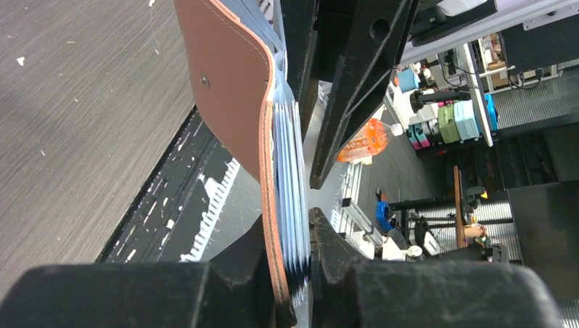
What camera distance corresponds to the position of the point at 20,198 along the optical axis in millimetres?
332

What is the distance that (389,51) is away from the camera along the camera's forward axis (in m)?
0.17

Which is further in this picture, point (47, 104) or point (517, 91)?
point (517, 91)

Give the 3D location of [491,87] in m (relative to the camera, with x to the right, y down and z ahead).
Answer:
(2.892, -1.095, 4.412)

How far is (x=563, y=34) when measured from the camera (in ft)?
2.50

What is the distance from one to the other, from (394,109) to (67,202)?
52.99 inches

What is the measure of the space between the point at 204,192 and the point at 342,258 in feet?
1.54

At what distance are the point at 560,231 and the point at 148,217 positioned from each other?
13.452 ft

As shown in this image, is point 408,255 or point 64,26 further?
point 408,255

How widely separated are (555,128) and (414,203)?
7.827 feet

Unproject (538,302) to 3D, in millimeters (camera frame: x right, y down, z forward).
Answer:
(25, 14, 31)

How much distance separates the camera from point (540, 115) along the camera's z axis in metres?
4.05

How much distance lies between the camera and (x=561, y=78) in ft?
13.22

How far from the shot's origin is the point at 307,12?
0.471 feet

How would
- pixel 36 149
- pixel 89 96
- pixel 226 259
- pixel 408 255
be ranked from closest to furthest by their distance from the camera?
pixel 226 259 < pixel 36 149 < pixel 89 96 < pixel 408 255

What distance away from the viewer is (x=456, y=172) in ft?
9.66

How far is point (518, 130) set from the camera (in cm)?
414.3

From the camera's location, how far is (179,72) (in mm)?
534

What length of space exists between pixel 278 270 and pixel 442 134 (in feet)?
16.78

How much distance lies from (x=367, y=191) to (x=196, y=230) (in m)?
2.87

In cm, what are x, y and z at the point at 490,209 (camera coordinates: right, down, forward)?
(244.6, 55.1, 372.2)

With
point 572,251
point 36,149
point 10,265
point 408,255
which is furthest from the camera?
point 572,251
